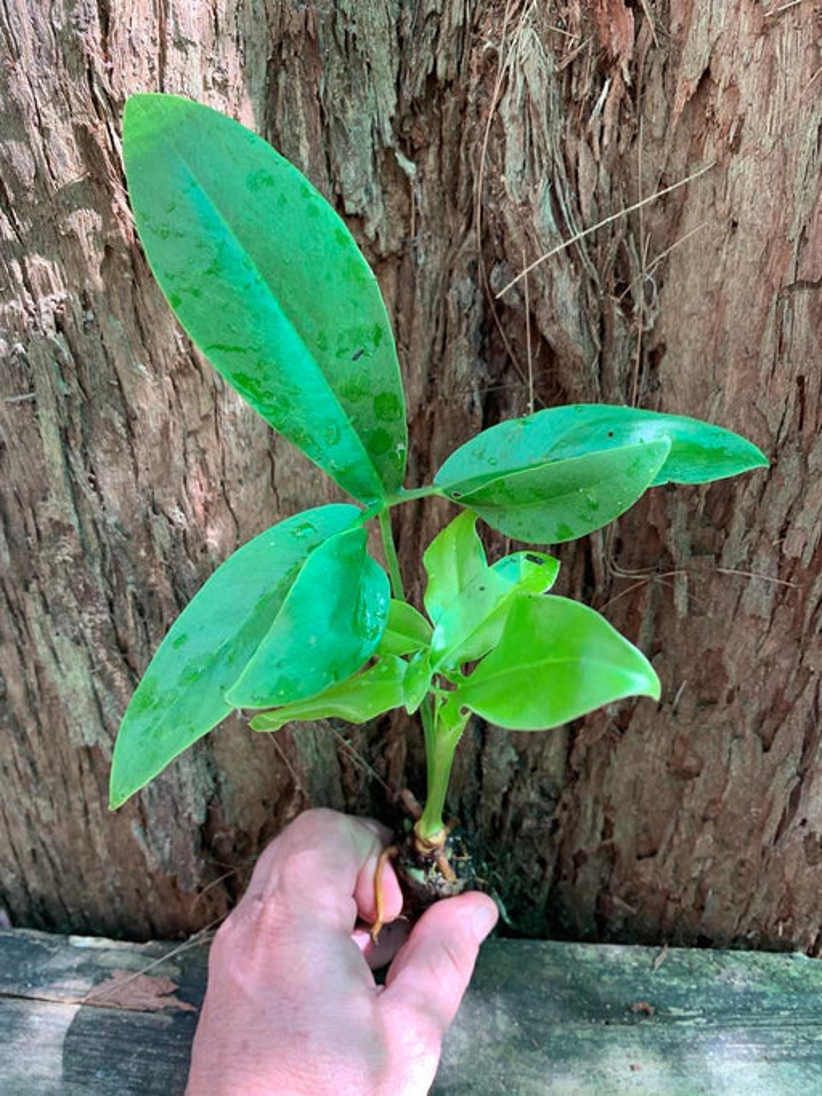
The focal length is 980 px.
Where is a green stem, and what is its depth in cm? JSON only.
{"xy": [437, 767], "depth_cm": 32.7}
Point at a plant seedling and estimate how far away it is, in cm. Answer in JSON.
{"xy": [355, 429], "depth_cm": 28.4}
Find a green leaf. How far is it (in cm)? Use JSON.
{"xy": [268, 288], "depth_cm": 27.0}
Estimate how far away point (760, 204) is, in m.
0.31
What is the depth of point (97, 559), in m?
0.35
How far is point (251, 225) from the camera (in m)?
0.27
